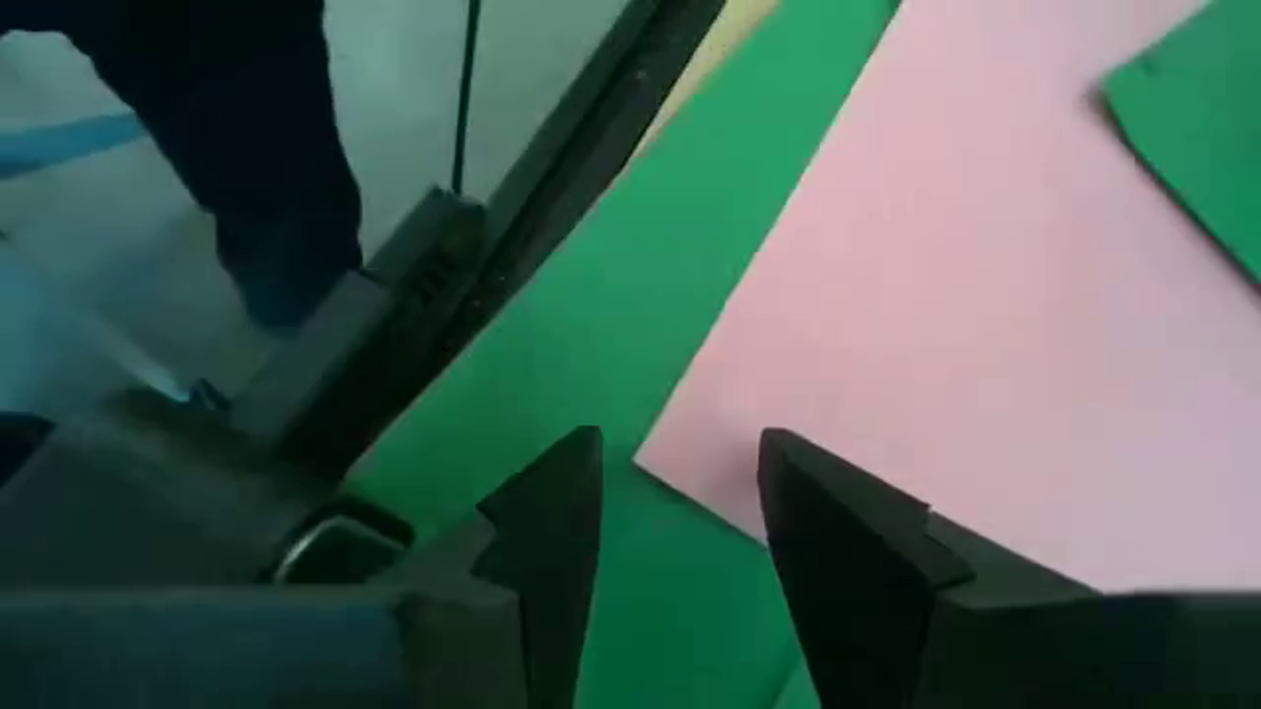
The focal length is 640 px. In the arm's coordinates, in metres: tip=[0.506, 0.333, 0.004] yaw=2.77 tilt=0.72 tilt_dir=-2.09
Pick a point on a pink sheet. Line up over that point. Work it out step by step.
Pink sheet: pixel (988, 325)
Going straight down, the gripper lands at: (682, 473)
Error right in the image ~ 0.070 m
Error up in the image ~ 0.035 m
Image right, in the arm's axes = (cos(yaw), sin(yaw)) = (cos(2.77), sin(2.77)) = (-0.932, 0.363)
Image up, in the arm's axes = (-sin(yaw), cos(yaw)) = (-0.363, -0.932)
Move = error right * image right + error up * image up = 0.070 * (-0.932, 0.363) + 0.035 * (-0.363, -0.932) = (-0.078, -0.007) m
New position = tip + move = (0.506, 0.333) + (-0.078, -0.007) = (0.428, 0.326) m
Length of the move = sqrt((-0.078)**2 + (-0.007)**2) = 0.078 m
Lined up to begin with (within 0.02 m)? 0.078 >= 0.02, so no
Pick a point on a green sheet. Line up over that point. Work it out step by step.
Green sheet: pixel (580, 355)
Going straight down, the gripper lands at: (682, 473)
Error right in the image ~ -0.019 m
Error up in the image ~ 0.022 m
Image right, in the arm's axes = (cos(yaw), sin(yaw)) = (cos(2.77), sin(2.77)) = (-0.932, 0.363)
Image up, in the arm's axes = (-sin(yaw), cos(yaw)) = (-0.363, -0.932)
Move = error right * image right + error up * image up = -0.019 * (-0.932, 0.363) + 0.022 * (-0.363, -0.932) = (0.010, -0.027) m
New position = tip + move = (0.506, 0.333) + (0.010, -0.027) = (0.516, 0.306) m
Length of the move = sqrt(0.010**2 + (-0.027)**2) = 0.029 m
Lined up to begin with (within 0.02 m)? 0.029 >= 0.02, so no
